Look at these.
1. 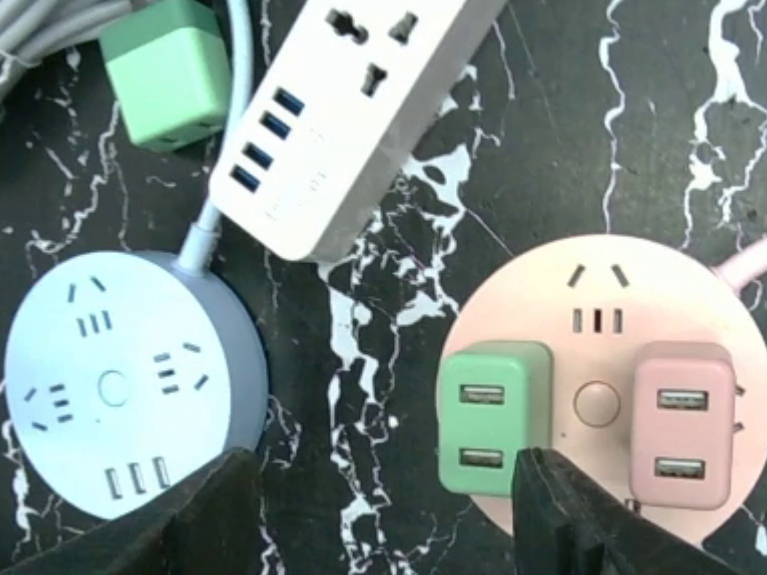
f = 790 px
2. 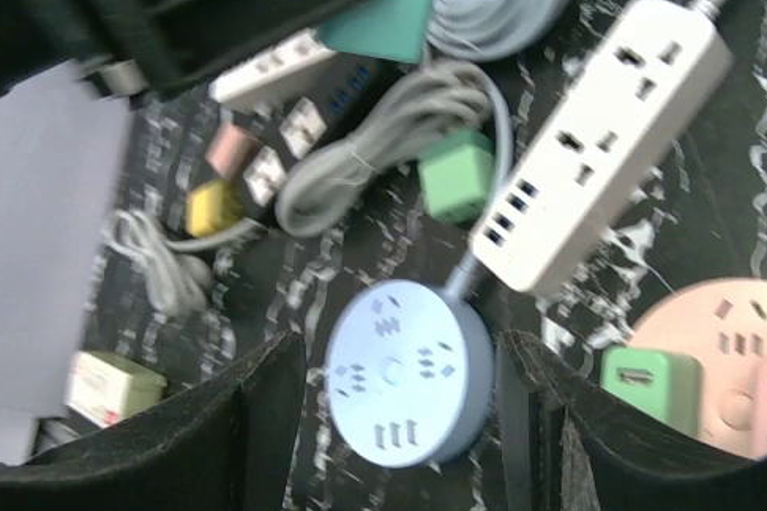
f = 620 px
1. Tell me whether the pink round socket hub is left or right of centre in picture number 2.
right
